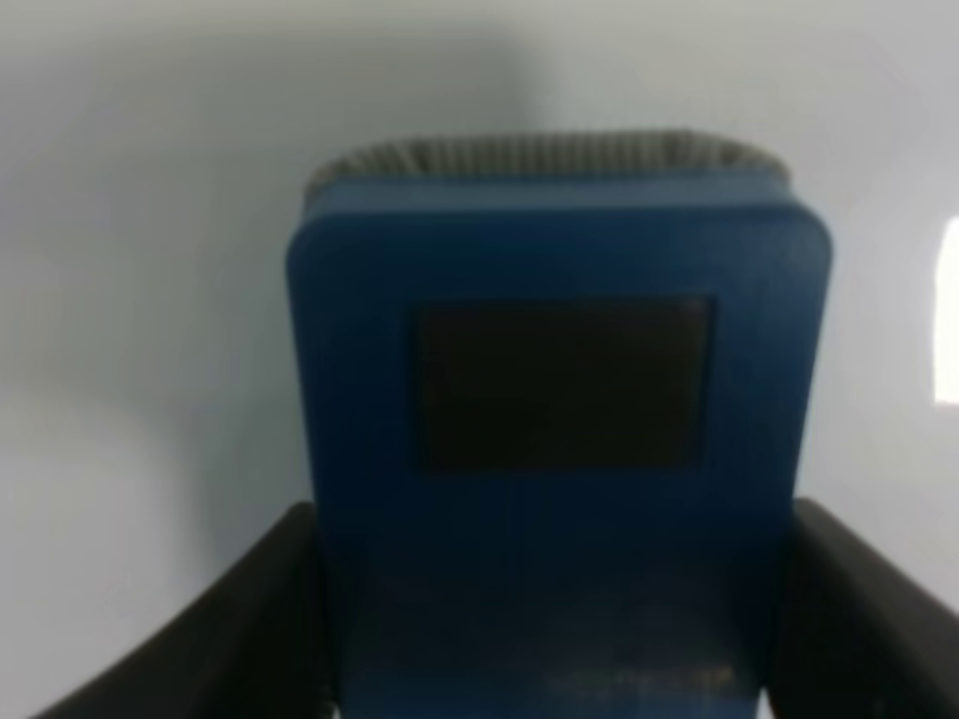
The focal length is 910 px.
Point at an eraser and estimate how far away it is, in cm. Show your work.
Pixel: (558, 448)
Opposite edges: (306, 425), (802, 425)
Size in the image = 802 - 306 = 496 px
Actual size ≈ 5.2 cm
Distance = focal length * actual size / size in the image = 910 * 5.2 / 496 = 9.5 cm
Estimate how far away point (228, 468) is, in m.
0.146
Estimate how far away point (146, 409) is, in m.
0.143
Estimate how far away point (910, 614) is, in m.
0.085
